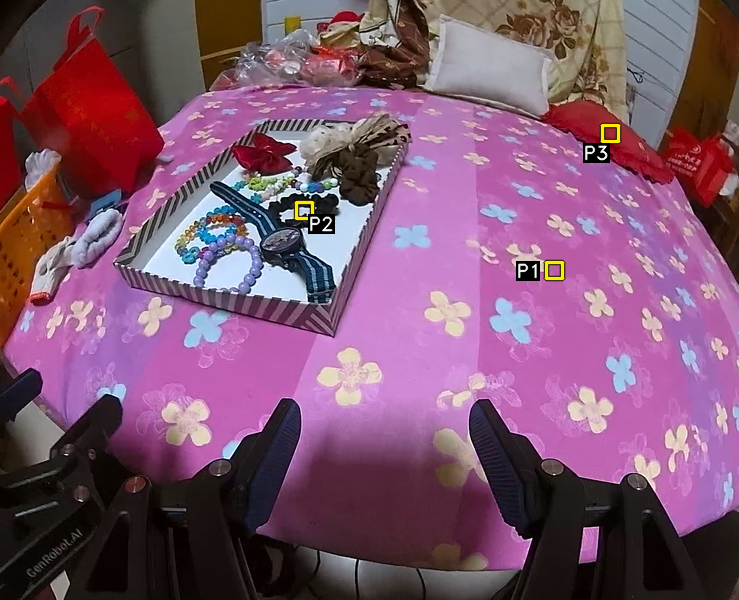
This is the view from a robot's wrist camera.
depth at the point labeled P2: 31.4 cm
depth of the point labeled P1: 27.2 cm
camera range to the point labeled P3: 56.0 cm
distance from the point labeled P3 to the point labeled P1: 69.1 cm
